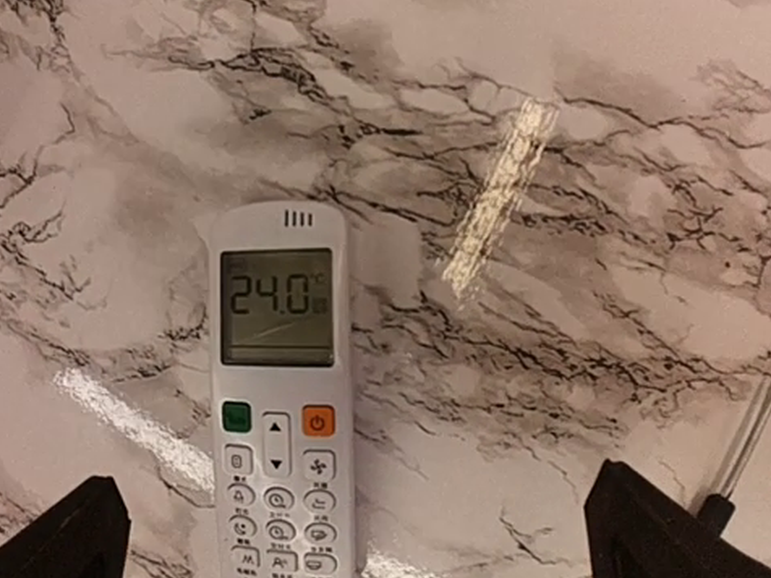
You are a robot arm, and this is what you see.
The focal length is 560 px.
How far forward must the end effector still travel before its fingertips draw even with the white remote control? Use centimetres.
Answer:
6.1 cm
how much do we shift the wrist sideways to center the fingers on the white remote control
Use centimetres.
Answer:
Left by 2.4 cm
